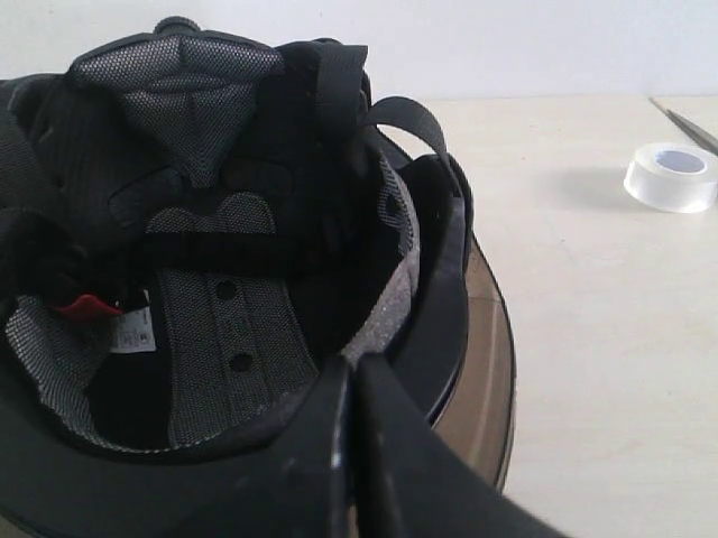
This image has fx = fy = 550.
### I'm aiming for the black helmet at 236,299: left or right from here? Answer in JSON.
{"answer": "left"}

### How far forward along the approach axis does the black helmet at 236,299 sit relative to the gripper's fingertips? Measure in centimeters. Answer in JSON.
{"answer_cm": 20.9}

